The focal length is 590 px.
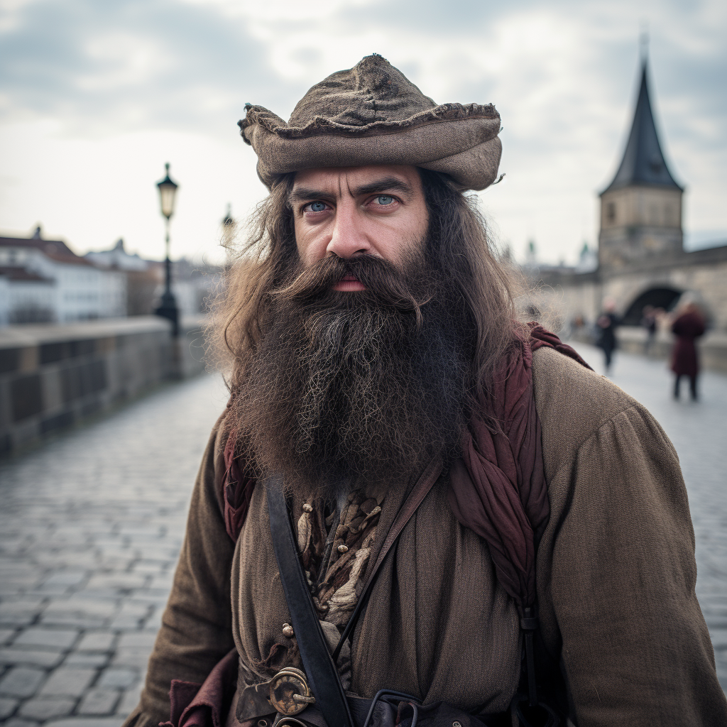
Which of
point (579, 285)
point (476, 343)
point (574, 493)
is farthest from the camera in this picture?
point (579, 285)

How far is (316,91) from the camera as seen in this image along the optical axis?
163 centimetres

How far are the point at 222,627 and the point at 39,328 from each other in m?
7.12

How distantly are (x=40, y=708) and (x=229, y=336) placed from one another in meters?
1.79

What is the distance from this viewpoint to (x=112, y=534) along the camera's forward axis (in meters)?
4.19

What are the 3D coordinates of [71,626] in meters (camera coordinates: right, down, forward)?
(-1.48, 1.34, 2.99)

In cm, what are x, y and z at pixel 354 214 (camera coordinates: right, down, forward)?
(-2, -40, 158)

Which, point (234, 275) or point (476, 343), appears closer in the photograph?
point (476, 343)

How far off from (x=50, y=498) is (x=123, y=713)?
115 inches

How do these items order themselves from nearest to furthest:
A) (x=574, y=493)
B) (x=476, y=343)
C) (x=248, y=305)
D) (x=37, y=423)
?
(x=574, y=493) < (x=476, y=343) < (x=248, y=305) < (x=37, y=423)

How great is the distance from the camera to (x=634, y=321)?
44219 mm

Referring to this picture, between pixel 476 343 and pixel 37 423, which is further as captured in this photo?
pixel 37 423

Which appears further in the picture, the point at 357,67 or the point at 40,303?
the point at 40,303

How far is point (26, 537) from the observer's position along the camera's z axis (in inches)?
160

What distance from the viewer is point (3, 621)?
9.89 feet

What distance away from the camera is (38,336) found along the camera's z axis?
6.97 metres

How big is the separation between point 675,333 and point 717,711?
10.6 meters

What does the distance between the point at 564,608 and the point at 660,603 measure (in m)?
0.19

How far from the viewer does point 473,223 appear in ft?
5.69

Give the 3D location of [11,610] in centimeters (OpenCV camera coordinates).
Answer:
(-186, 130, 312)

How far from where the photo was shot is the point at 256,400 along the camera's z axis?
1.61m

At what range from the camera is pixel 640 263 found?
3903 centimetres

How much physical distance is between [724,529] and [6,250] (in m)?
55.3
